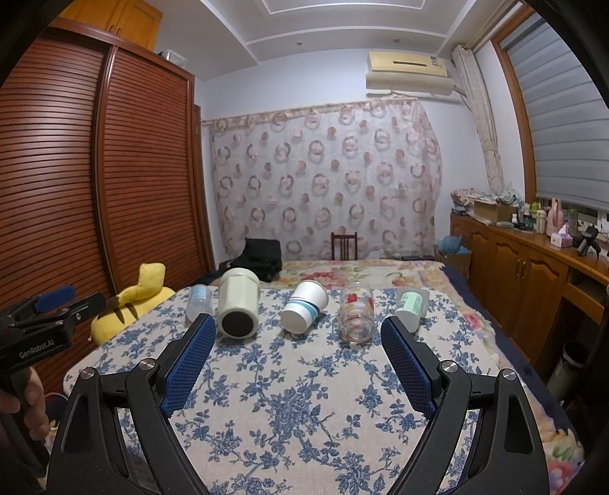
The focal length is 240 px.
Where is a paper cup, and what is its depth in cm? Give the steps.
Position in the image: (309, 298)
Edge pixels: (286, 330), (320, 284)
Span in pixels = sqrt((320 - 286)^2 + (330 - 284)^2) = 57 px
True span ≈ 10.3 cm
Depth = focal length * true span / span in pixels = 240 * 10.3 / 57 = 43.4 cm
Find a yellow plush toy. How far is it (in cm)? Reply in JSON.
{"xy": [123, 308], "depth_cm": 62.9}
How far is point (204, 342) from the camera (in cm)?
9.8
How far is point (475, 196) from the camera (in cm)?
143.5
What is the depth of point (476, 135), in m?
1.626
